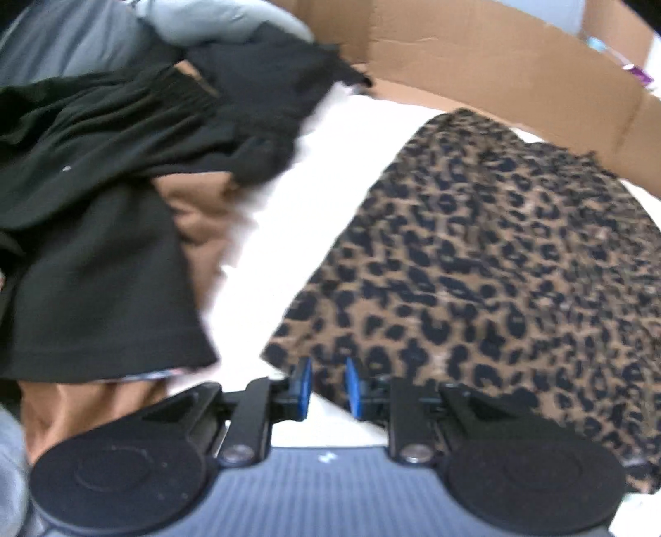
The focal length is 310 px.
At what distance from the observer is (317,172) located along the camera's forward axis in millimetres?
295

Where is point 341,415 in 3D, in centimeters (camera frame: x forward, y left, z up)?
(18.4, -0.7, -8.5)

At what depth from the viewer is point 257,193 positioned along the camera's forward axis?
0.908 feet

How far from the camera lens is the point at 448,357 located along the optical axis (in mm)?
193

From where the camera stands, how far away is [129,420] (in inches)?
2.40

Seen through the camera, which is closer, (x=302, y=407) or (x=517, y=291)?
(x=302, y=407)

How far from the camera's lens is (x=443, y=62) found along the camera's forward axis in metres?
0.44

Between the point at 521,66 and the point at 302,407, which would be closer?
the point at 302,407

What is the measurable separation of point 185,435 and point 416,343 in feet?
0.55

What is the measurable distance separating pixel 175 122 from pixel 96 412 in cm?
23.5

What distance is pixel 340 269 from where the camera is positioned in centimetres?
22.7

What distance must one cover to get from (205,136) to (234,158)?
34 millimetres

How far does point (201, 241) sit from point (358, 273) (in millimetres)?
119

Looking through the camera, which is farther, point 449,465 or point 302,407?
point 302,407

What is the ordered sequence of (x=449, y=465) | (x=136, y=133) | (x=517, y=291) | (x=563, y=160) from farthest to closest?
(x=563, y=160) > (x=517, y=291) > (x=136, y=133) > (x=449, y=465)

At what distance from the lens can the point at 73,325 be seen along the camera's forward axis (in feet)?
0.47

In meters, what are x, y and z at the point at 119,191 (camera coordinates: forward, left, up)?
(0.169, 0.150, 0.067)

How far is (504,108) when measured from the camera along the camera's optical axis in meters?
0.44

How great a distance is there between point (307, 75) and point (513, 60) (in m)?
0.41

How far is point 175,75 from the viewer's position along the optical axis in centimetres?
20.2

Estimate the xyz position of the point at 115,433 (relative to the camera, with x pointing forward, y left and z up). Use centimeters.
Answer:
(5.4, 5.3, -3.7)

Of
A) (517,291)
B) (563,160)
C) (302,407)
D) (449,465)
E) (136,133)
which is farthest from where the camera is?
(563,160)

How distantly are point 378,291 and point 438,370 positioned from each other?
0.236 feet
